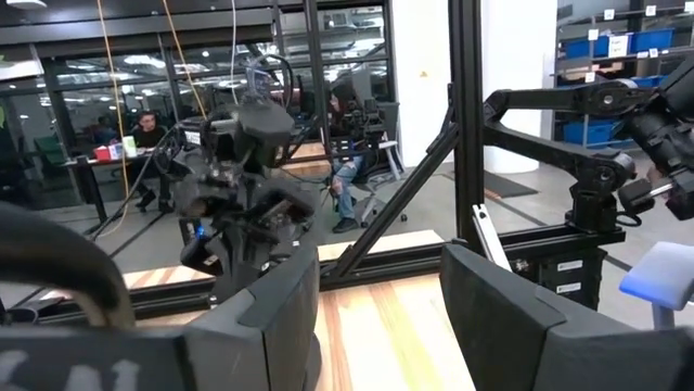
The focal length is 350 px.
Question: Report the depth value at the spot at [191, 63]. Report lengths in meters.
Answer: Approximately 4.011 m

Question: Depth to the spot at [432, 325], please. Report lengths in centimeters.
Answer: Approximately 45.9 cm

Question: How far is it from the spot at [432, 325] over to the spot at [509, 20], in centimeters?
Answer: Approximately 461.8 cm

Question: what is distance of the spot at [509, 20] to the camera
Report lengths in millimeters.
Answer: Approximately 4078 mm

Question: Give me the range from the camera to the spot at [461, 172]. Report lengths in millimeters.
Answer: Approximately 555 mm

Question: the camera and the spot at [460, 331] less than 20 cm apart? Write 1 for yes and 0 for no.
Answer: 1

